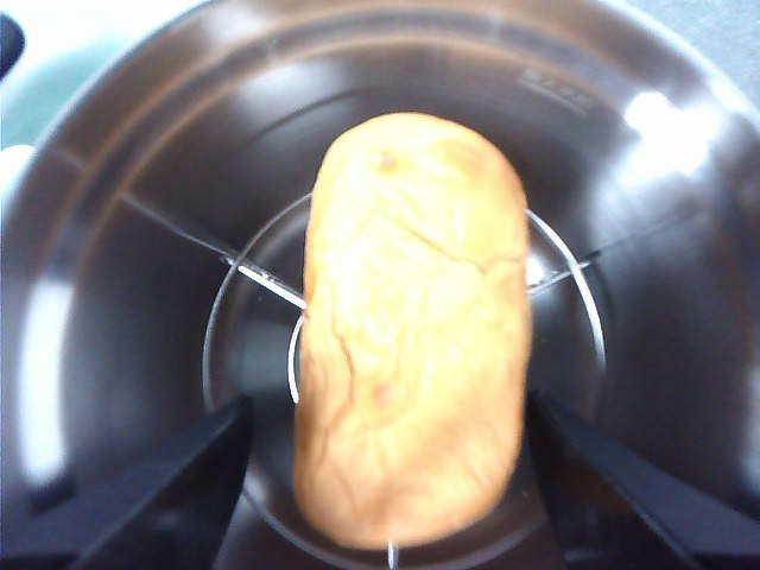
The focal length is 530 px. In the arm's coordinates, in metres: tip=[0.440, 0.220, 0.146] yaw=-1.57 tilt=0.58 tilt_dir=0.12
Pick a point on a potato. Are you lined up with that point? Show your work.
Potato: at (410, 327)
Spot straight below the gripper: (393, 411)
Error right in the image ≈ 0.004 m
Error up in the image ≈ 0.016 m
Image right, in the arm's axes = (cos(yaw), sin(yaw)) = (cos(-1.57), sin(-1.57)) = (0.001, -1.000)
Image up, in the arm's axes = (-sin(yaw), cos(yaw)) = (1.000, 0.001)
Move = error right · image right + error up · image up = 0.004 · (0.001, -1.000) + 0.016 · (1.000, 0.001) = (0.016, -0.004) m
Target = tip + move = (0.440, 0.220) + (0.016, -0.004) = (0.456, 0.216) m
Length of the move = √(0.016² + (-0.004)²) = 0.016 m
Lined up (within 0.02 m)? 0.016 < 0.02, so yes
